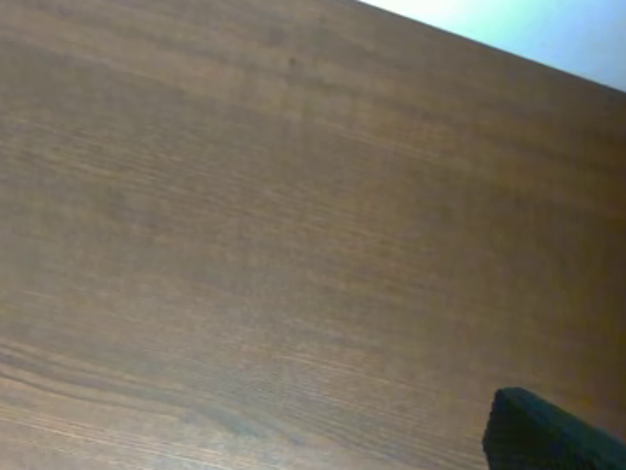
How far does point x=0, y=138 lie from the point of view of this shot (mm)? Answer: 418 mm
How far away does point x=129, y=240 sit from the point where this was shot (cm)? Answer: 44.3 cm
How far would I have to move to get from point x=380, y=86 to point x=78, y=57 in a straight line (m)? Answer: 0.290 m
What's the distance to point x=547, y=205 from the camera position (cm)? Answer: 61.0 cm
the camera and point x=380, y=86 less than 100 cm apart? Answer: yes
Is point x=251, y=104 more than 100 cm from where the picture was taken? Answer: no
